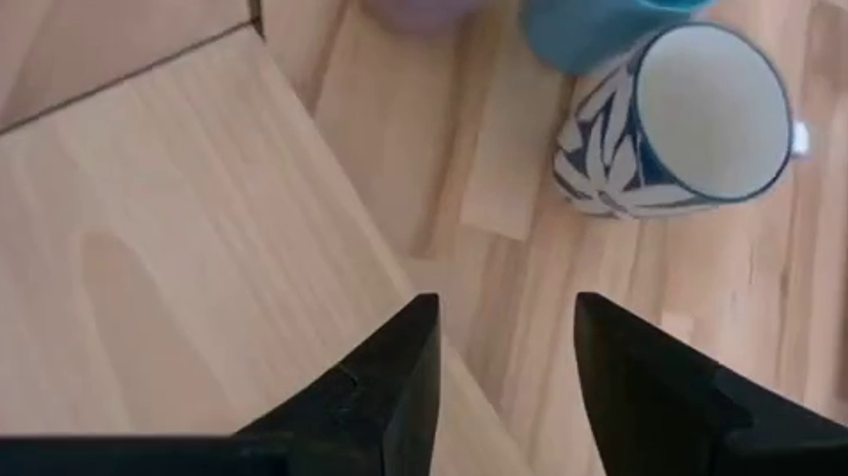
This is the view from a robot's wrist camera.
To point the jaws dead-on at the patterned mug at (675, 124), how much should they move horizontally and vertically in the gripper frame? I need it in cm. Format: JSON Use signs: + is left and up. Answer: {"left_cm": -8.7, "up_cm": 0.4}
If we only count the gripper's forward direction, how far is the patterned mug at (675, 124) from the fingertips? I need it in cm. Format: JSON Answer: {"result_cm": 16.2}
